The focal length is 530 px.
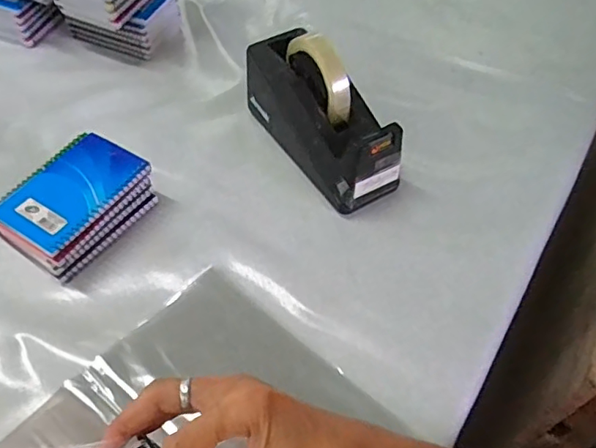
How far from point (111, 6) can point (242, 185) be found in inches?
10.96

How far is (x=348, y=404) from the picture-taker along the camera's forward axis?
0.442m

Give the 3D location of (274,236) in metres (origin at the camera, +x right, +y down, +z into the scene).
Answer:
(-0.024, 0.013, 0.540)

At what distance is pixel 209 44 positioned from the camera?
74.9 centimetres

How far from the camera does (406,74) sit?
0.681 meters

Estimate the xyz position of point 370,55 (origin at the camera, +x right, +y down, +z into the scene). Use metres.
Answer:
(0.096, -0.223, 0.706)

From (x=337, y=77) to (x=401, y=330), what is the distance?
251 mm

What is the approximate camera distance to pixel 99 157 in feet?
1.696

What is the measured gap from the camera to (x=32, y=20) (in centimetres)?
69.1

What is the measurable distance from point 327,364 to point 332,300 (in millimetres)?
68

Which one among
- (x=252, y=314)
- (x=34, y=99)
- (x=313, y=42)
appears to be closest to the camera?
(x=252, y=314)

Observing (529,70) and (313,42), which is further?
(529,70)

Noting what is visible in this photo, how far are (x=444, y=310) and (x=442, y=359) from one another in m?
0.050

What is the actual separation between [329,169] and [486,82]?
0.290m

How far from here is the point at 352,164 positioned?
20.45 inches

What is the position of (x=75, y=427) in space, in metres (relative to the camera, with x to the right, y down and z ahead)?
(-0.178, 0.163, 0.411)

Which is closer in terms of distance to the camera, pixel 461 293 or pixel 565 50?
pixel 461 293

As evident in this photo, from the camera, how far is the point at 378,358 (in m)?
0.461

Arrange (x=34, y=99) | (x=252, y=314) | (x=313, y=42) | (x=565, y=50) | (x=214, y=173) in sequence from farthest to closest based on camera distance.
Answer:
(x=565, y=50), (x=34, y=99), (x=214, y=173), (x=313, y=42), (x=252, y=314)

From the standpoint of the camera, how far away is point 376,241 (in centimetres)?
54.8

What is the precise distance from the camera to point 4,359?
17.06 inches

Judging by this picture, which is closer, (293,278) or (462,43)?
(293,278)

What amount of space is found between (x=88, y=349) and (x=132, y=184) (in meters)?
0.160
